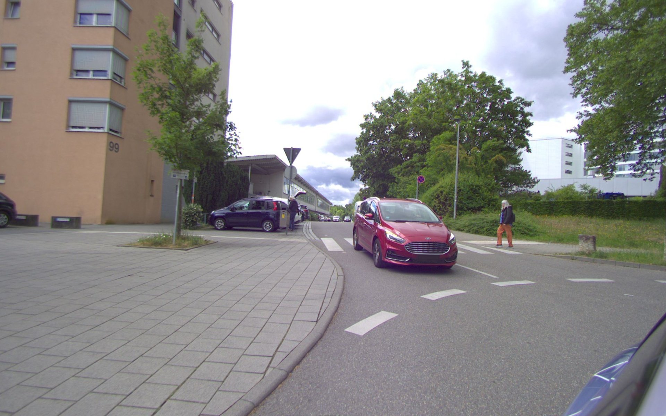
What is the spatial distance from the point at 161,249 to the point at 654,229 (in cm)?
1978

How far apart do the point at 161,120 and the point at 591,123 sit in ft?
82.6

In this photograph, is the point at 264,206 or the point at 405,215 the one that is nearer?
the point at 405,215

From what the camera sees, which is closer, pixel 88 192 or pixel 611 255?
pixel 611 255

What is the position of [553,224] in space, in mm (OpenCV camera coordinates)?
(11401, 1007, 17464)

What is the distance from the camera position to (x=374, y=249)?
8505mm

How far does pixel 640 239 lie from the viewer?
14.1 m

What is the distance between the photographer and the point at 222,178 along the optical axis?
18.8 meters

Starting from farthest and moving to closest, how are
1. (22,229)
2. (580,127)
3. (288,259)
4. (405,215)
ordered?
(580,127) > (22,229) > (405,215) > (288,259)

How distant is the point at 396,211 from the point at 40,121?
19515 mm

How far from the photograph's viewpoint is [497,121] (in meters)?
30.1

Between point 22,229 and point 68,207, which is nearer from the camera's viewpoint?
point 22,229

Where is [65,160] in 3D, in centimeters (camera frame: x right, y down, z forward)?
(-1385, -221, 1810)

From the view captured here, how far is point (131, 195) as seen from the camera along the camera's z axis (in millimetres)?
20196

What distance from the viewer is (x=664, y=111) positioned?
1959 centimetres

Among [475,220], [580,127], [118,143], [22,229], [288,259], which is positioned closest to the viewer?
[288,259]

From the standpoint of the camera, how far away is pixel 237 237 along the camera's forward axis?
41.2 ft

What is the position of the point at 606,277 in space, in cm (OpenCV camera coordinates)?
(598, 152, 740)

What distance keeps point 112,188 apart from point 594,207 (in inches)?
1295

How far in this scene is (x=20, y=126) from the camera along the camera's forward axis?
18.4 m

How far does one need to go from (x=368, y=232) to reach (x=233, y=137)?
5831 millimetres

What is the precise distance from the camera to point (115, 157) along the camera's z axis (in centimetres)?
1873

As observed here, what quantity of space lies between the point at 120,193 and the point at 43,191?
359 centimetres
